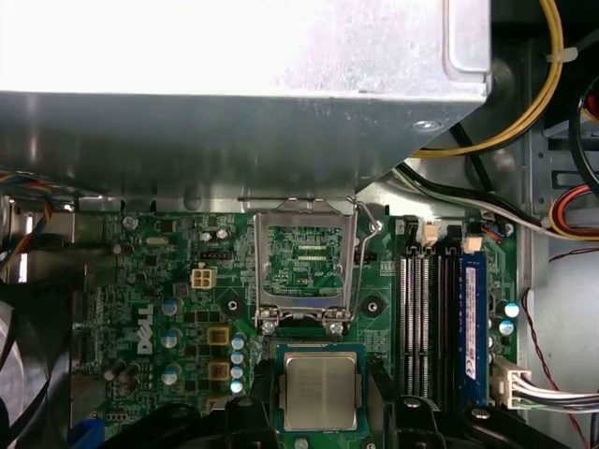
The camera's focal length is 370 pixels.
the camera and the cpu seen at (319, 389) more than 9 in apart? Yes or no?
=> No.
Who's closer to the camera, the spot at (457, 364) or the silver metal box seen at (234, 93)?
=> The silver metal box seen at (234, 93).
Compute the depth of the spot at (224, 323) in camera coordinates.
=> Around 7.7 in.
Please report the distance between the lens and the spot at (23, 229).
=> Around 6.3 in.
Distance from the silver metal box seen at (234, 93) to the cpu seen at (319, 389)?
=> Around 5.0 in.
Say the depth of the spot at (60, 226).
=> Around 6.6 in.
